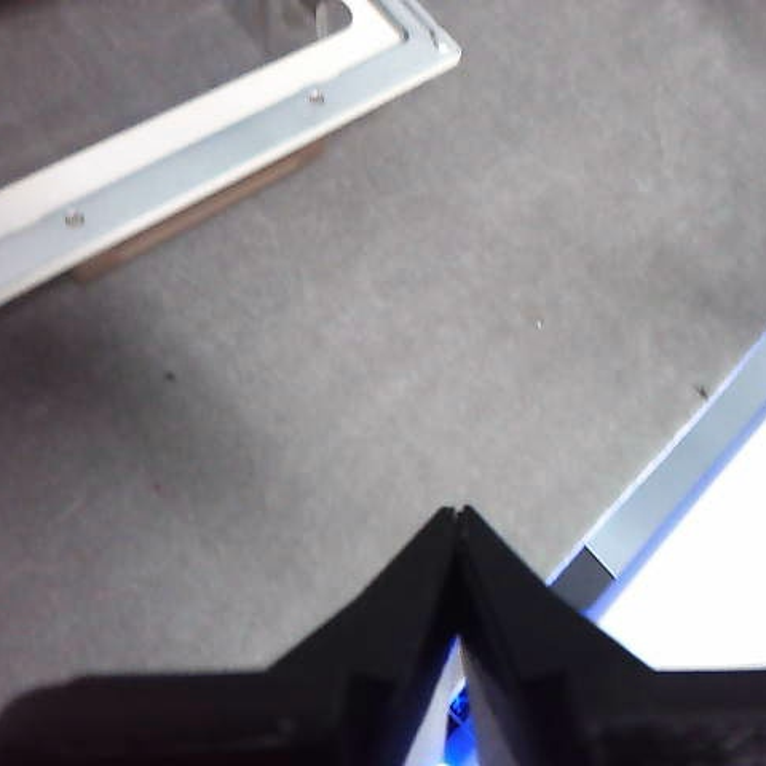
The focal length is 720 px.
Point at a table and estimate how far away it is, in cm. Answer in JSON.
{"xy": [414, 319], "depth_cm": 36.6}
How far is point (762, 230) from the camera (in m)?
0.455
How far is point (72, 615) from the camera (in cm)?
28.2
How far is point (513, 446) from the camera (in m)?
0.359
